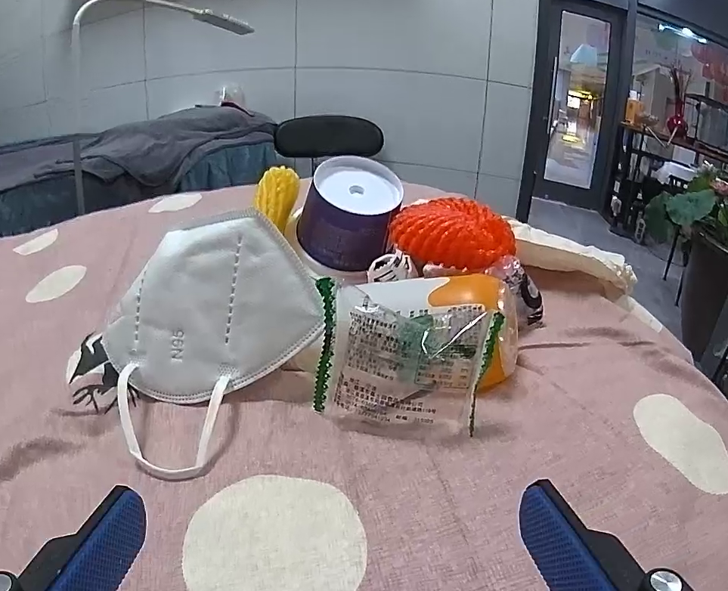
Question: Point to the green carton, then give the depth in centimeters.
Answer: I can't find the green carton in this picture.

Question: How far is the massage bed at (91, 167) from me, looking through this camera? Use a full sentence.
Answer: The camera sees the massage bed at (91, 167) at a depth of 80.8 cm.

Question: Which one's further back, the purple paper cup or the point at (699, 230)? Use a full sentence.
Answer: Seen from the camera, of the purple paper cup and the point at (699, 230) the further one is the point at (699, 230).

Question: Along the camera's depth axis, how much farther is the point at (290, 51) than the point at (193, 523)? Use a full sentence.
Answer: With the point at (193, 523) set to zero depth, the point at (290, 51) sits at 117.7 cm.

